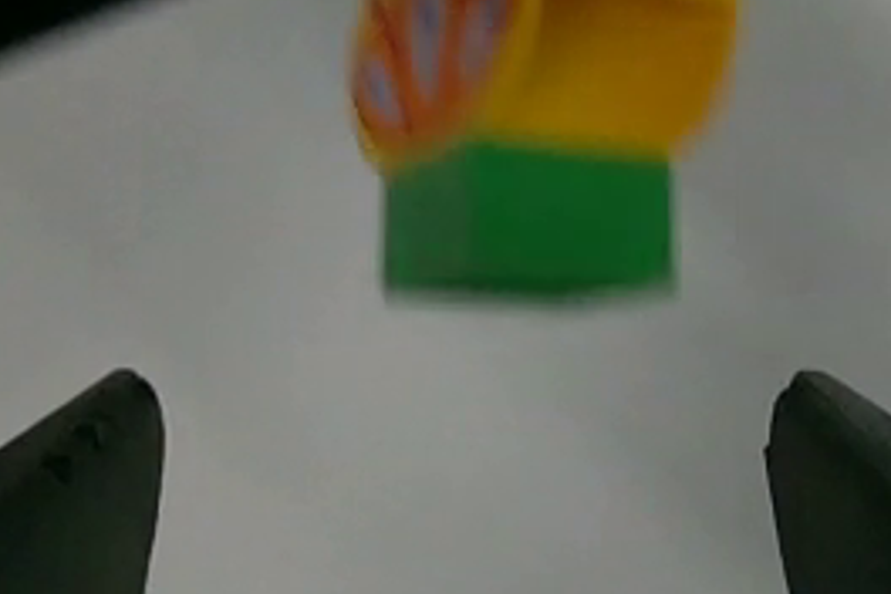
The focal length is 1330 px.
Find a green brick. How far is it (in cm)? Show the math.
Pixel: (501, 221)
Edges: (386, 219), (669, 219)
Size in the image = 669 − 386 = 283 px
Physical size ≈ 4.1 cm
Distance from the camera = focal length × physical size ÷ size in the image = 1330 × 4.1 ÷ 283 = 19.3 cm
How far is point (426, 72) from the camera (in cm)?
19.0
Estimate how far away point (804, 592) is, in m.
0.13
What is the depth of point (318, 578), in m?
0.44
